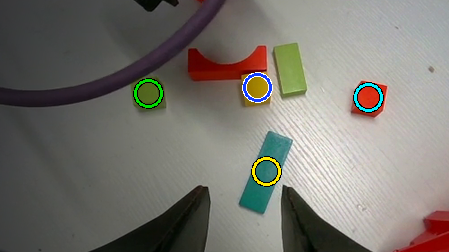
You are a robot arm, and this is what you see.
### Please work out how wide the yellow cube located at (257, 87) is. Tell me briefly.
Best guess: 2.6 cm.

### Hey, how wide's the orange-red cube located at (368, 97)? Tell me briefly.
Somewhere near 2.9 cm.

